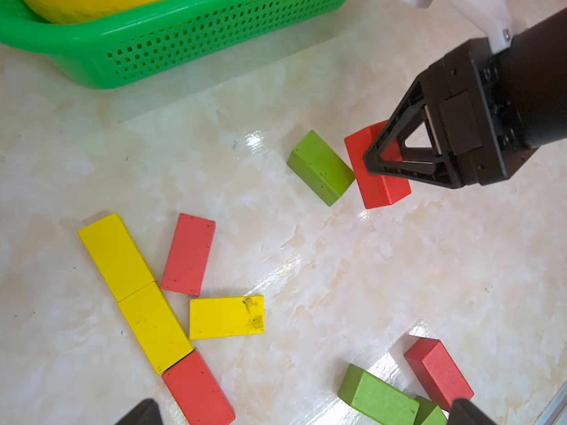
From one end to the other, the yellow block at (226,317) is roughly 6 centimetres.
